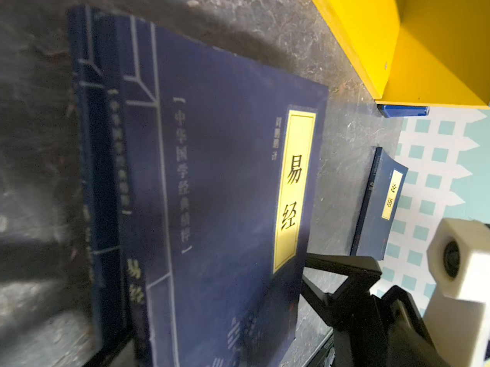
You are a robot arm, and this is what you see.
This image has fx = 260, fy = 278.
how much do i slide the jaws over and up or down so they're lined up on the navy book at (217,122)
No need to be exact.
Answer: left: 17 mm, up: 67 mm
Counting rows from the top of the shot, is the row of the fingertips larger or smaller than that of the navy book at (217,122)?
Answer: larger
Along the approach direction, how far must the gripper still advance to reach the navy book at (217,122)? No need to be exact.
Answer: 30 mm
